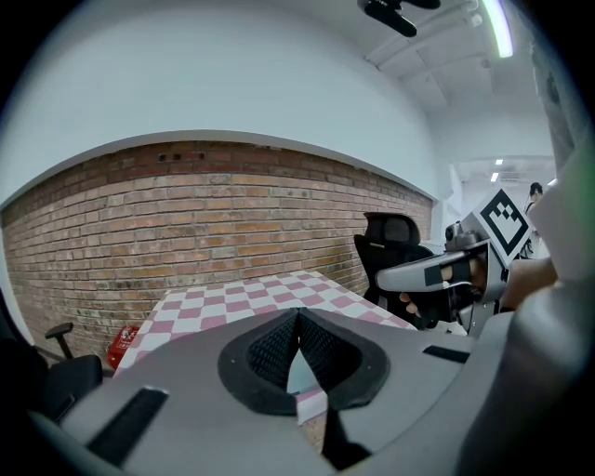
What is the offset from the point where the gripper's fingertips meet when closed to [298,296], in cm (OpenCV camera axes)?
(0.1, 17.9, 43.8)

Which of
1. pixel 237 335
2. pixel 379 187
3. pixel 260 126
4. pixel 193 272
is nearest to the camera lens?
pixel 237 335

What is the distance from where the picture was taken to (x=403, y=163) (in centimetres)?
103.3

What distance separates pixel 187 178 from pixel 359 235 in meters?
0.971

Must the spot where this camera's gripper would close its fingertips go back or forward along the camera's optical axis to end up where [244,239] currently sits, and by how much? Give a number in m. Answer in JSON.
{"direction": "forward", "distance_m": 0.556}

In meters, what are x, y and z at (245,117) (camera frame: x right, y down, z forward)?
(-0.216, -0.518, 0.469)

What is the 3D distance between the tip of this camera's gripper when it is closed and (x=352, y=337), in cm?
5.5

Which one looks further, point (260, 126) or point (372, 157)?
point (372, 157)

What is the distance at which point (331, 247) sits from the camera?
2.960 ft

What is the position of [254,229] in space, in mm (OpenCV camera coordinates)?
(-211, -50, 680)

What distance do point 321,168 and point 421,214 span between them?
5.941 feet

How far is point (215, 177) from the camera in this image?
56.9 centimetres

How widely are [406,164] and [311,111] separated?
109.0 cm

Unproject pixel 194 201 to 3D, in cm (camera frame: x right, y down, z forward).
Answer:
(-46.1, -17.2, 54.5)

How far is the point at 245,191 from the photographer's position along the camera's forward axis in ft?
2.100

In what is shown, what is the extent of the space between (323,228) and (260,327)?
820 millimetres

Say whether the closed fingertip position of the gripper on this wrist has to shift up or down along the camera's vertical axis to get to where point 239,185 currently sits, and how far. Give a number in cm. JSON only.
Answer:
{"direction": "up", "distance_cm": 31.1}

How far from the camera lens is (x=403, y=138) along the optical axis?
3.377ft

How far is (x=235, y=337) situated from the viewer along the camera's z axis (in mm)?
60

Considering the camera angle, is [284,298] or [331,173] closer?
[284,298]

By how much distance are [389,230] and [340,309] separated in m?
0.454

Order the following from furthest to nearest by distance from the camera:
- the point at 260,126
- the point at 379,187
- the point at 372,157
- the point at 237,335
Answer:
the point at 379,187
the point at 372,157
the point at 260,126
the point at 237,335

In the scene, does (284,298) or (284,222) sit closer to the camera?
(284,298)

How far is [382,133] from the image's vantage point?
0.862m

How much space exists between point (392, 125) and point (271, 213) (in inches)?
54.46

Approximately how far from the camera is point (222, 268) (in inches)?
24.85

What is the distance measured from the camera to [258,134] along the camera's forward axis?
0.507 metres
